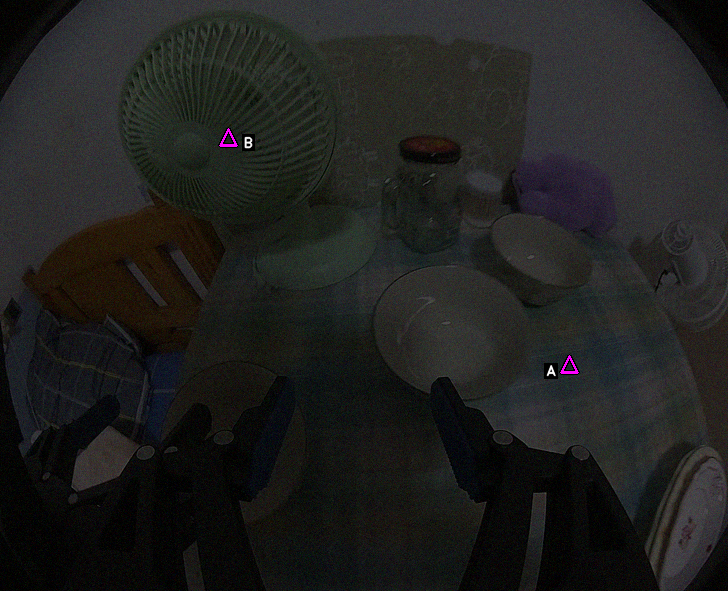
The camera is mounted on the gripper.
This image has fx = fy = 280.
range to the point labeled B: 15.1 centimetres
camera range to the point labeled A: 23.4 centimetres
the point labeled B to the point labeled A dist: 36.8 centimetres
